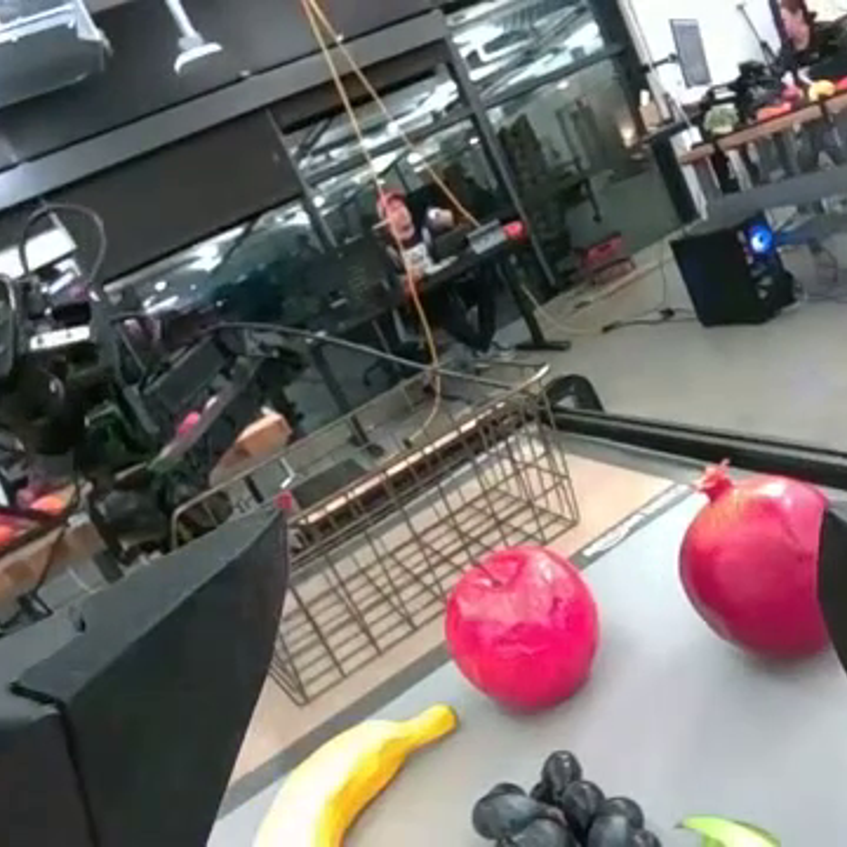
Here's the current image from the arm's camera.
Q: If this photo were rotated a full 360 degrees, would the banana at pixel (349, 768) end up to the right or left of the red apple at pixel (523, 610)?
A: left
Q: To nest the banana onto the red apple, which horizontal direction must the banana move as the camera sees it: left or right?
A: right
Q: A graduated filter darkens the photo progressively toward its bottom edge. Which of the banana or the red apple gets darkened more?
A: the banana
